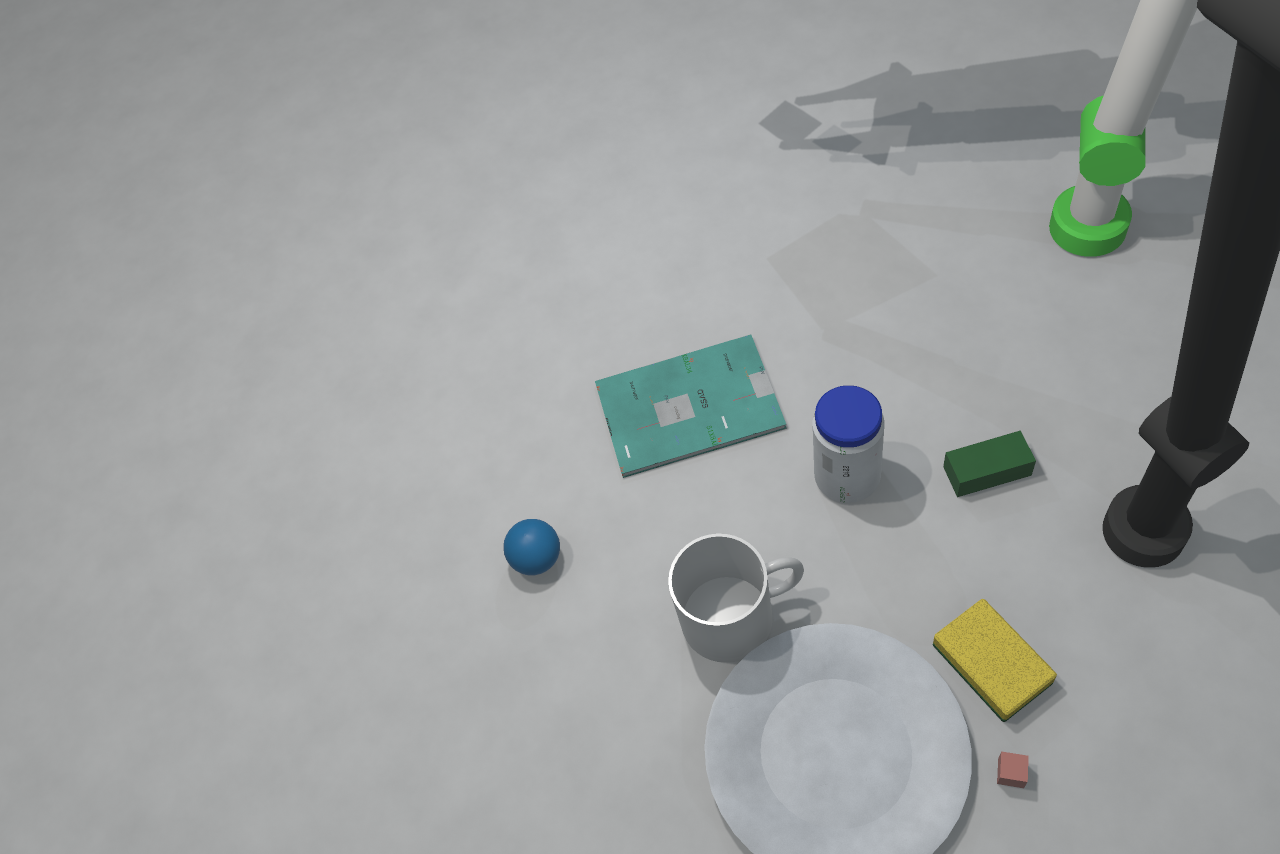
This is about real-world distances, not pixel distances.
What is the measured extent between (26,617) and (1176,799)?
3.758 ft

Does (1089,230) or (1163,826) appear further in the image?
(1089,230)

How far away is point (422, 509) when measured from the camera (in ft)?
3.999

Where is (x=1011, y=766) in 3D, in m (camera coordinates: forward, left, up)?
(0.975, -0.318, -0.290)

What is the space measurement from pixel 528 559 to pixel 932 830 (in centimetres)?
44.2

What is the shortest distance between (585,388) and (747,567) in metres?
0.303

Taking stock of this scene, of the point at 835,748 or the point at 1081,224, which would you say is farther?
the point at 1081,224

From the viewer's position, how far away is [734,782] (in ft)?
3.322

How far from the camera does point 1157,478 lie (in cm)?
97.2

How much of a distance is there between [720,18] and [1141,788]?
1084 mm

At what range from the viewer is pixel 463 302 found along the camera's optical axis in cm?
135.7

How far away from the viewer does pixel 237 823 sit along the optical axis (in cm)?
107.2

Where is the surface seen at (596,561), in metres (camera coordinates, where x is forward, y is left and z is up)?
(1.157, 0.044, -0.136)

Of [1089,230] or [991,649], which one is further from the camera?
[1089,230]

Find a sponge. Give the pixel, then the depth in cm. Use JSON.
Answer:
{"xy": [994, 660], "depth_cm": 102.2}

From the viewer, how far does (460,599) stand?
1.158 meters

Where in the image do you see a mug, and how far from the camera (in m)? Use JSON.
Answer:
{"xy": [726, 594], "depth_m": 1.114}

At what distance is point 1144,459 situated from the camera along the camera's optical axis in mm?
1127

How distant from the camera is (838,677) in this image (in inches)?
41.54
